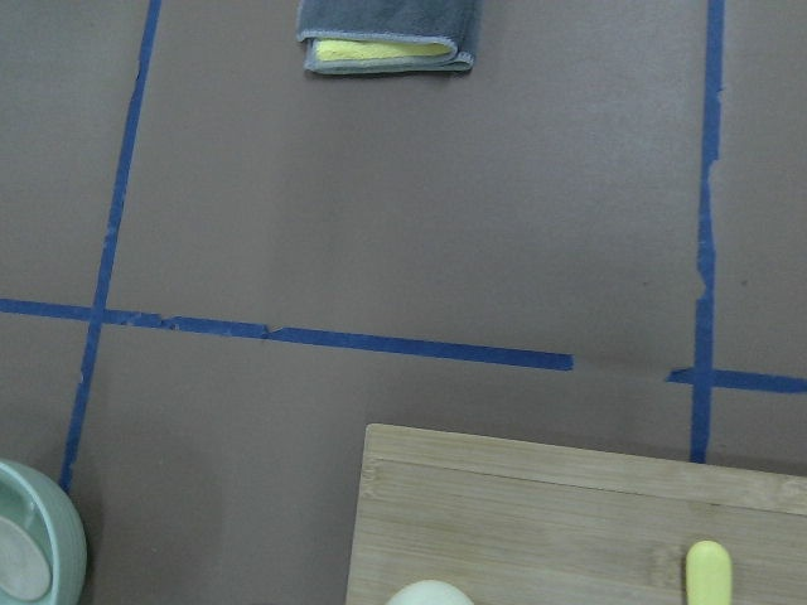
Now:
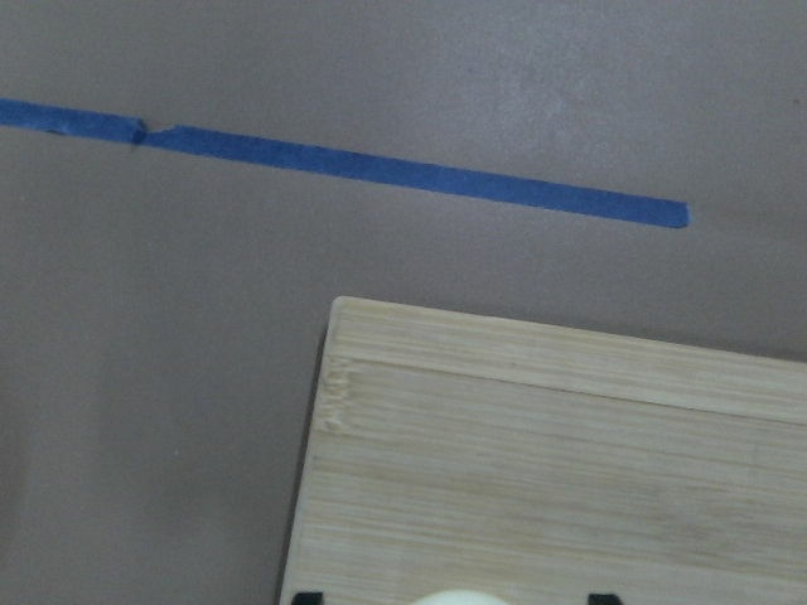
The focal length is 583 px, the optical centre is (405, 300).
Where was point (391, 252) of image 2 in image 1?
[400, 393]
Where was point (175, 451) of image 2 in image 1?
[294, 505]
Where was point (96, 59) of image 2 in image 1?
[241, 292]
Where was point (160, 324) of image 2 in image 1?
[282, 437]
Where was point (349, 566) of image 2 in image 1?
[379, 567]
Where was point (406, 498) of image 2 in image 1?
[407, 532]
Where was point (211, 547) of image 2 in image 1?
[314, 555]
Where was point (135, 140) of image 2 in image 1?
[264, 337]
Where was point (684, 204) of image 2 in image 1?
[571, 355]
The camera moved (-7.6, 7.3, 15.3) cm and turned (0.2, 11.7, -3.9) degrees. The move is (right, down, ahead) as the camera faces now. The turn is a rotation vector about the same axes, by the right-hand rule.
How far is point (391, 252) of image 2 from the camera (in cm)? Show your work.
Same point in image 1: (400, 393)
Lens distortion: small
Without the rotation = (400, 393) rotated by (-0.2, -11.7, 3.9) degrees = (272, 393)
Shift in y = 393 - 252 = 141 px
Pixels from centre = 393 - 300 = 93 px
Depth = (focal length * move down - pixels from centre * move ahead) / shift = (583 * 7.3 - 93 * 15.3) / 141 = (4255.9 - 1422.9) / 141 = 2833 / 141 = 20.1 cm
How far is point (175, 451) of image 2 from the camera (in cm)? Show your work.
Same point in image 1: (294, 505)
Lens distortion: small
Without the rotation = (294, 505) rotated by (-0.2, -11.7, 3.9) degrees = (148, 508)
Shift in y = 508 - 451 = 57 px
Pixels from centre = 508 - 300 = 208 px
Depth = (focal length * move down - pixels from centre * move ahead) / shift = (583 * 7.3 - 208 * 15.3) / 57 = (4255.9 - 3182.4) / 57 = 1073.5 / 57 = 18.8 cm
